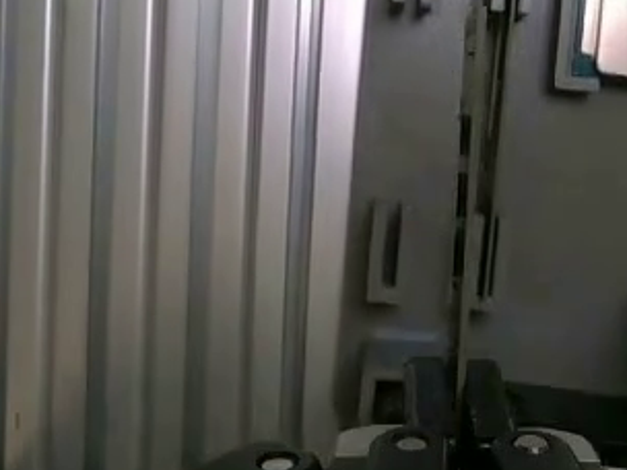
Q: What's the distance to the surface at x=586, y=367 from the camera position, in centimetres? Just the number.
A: 32.3
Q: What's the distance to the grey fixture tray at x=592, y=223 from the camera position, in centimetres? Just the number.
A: 31.4
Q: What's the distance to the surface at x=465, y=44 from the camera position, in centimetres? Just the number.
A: 30.6
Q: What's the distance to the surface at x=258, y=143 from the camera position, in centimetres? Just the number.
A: 32.5
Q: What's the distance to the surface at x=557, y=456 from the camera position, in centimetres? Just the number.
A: 10.8
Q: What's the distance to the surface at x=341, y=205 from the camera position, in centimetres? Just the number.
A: 32.5
